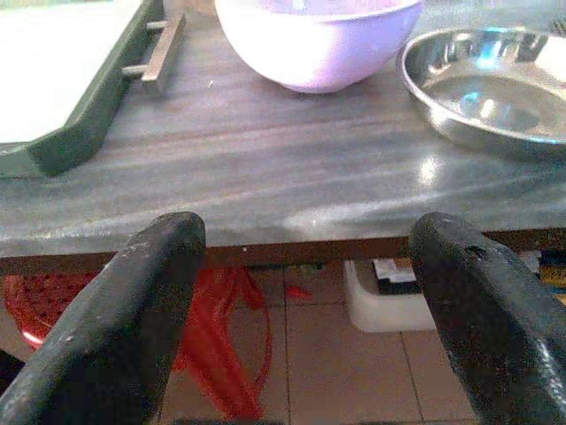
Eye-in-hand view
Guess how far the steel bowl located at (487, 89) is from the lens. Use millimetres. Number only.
239
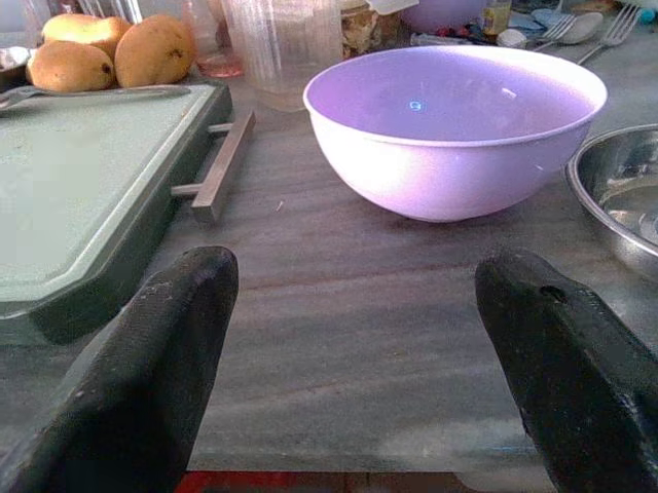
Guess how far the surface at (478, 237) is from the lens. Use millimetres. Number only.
201
